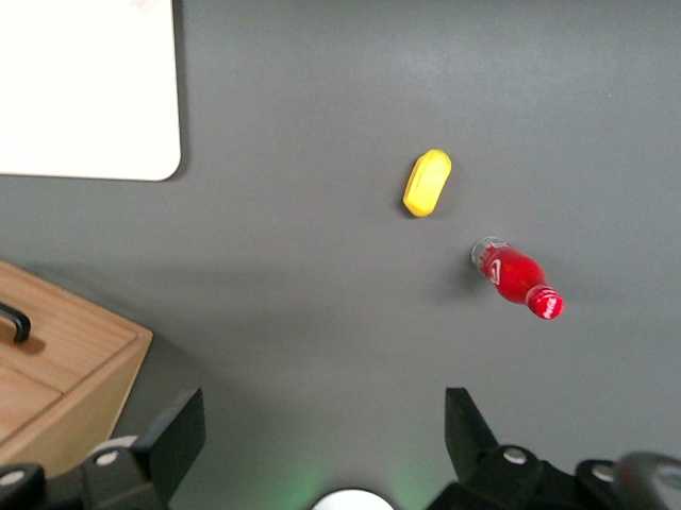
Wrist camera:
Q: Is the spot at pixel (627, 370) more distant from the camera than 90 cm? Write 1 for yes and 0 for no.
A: 0
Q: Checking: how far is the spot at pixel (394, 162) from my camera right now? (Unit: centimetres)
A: ~51.7 cm
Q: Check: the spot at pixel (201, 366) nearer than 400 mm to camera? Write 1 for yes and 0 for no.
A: 0
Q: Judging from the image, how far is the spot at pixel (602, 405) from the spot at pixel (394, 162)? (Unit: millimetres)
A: ~473 mm
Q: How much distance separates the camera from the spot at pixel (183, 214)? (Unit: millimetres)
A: ~540 mm
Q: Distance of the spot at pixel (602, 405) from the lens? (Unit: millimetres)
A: ~599 mm
